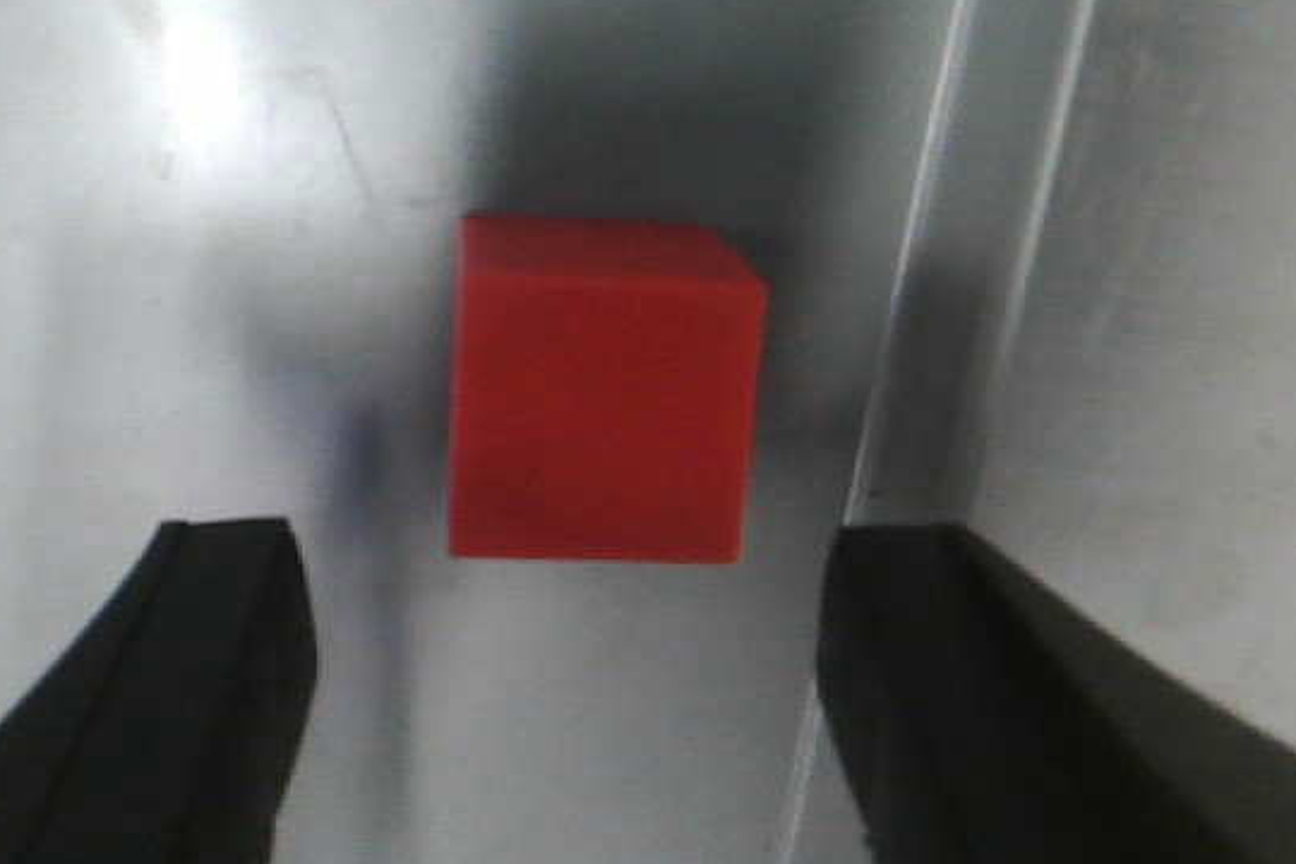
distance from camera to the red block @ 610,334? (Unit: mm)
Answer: Somewhere near 131mm.
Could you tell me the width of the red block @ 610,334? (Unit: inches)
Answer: Probably around 1.3in.
